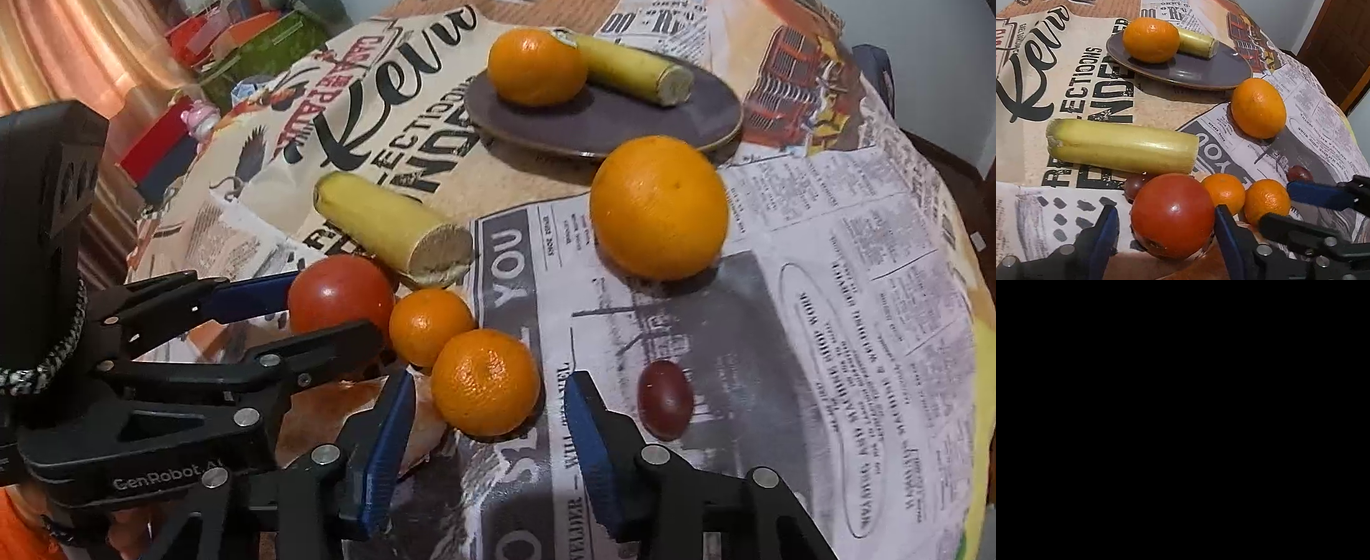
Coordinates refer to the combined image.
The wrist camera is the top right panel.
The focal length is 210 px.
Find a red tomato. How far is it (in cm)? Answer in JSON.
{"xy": [1171, 212], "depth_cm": 9.9}
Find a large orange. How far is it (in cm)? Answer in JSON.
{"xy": [1258, 106], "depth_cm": 17.2}
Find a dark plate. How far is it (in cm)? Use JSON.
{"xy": [1200, 72], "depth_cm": 24.7}
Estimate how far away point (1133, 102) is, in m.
0.194
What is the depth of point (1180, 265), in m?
0.117
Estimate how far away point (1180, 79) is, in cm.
21.9
